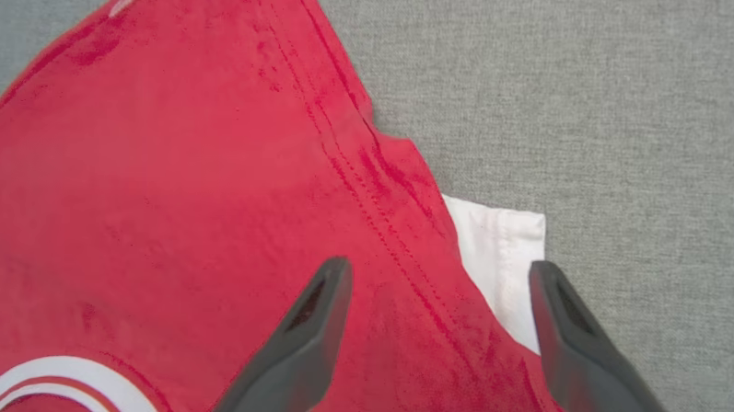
Need depth of the point at (303, 78) from the camera. Give it in centimeters. Leave out the unit. Answer: 20.9
Checking: how far is the point at (335, 280) from my camera right now, in centimeters? Leave out the unit. Answer: 9.5
what is distance of the point at (475, 188) to the camera
Give it in centimeters. Leave out the unit. Answer: 17.8
Could you estimate how far the point at (658, 50) is from the camera, in centimeters? Leave out the unit. Answer: 16.6
